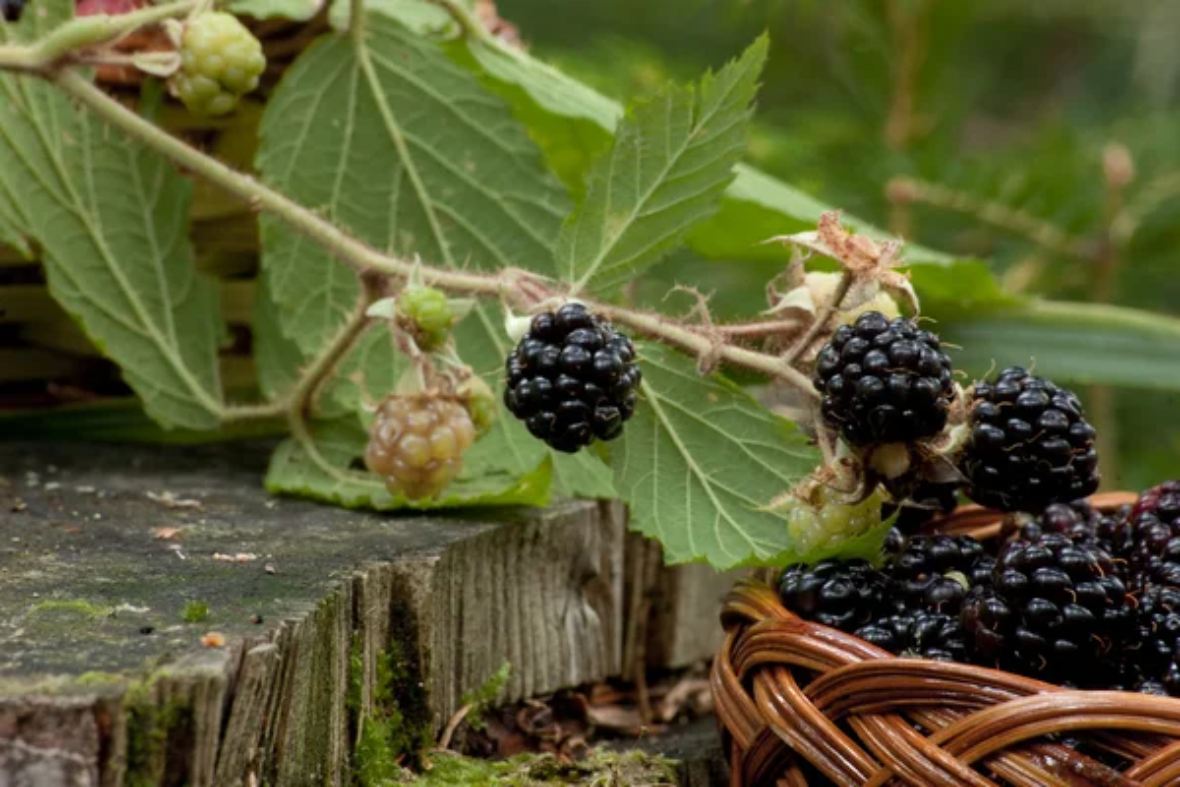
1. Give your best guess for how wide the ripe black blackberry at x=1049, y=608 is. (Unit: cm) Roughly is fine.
About 2 centimetres
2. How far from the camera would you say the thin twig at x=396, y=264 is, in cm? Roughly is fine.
About 32 centimetres
